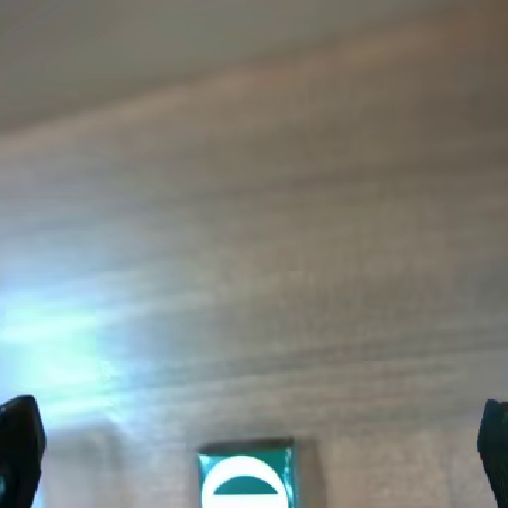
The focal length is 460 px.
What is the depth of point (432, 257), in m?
0.32
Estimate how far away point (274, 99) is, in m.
0.36
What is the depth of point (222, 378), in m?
0.33
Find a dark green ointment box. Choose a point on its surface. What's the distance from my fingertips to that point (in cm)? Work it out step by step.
Where the fingertips would meet: at (271, 420), depth ≈ 9.5 cm
Dark green ointment box: at (246, 470), depth ≈ 29.5 cm
Forward = object depth - fingertip depth = 29.5 - 9.5 = 20.0 cm
Right of the fingertips ≈ -1.7 cm
Down from the fingertips ≈ 10.6 cm
Total distance = √(forward² + right² + down²) = √(20.0² + (-1.7)² + 10.6²) = 22.7 cm
